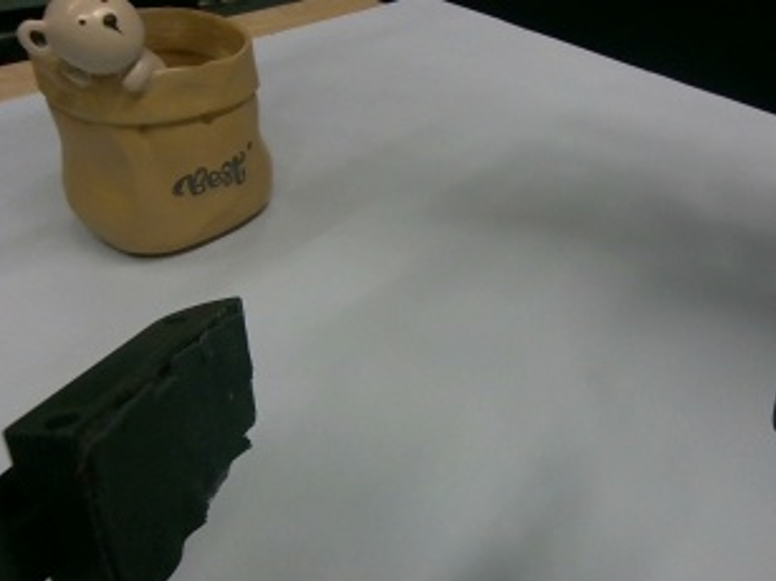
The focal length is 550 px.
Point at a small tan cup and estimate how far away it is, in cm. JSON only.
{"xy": [163, 147], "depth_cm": 20.7}
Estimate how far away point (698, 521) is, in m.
0.182
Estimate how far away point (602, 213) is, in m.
0.311
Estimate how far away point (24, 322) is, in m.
0.203
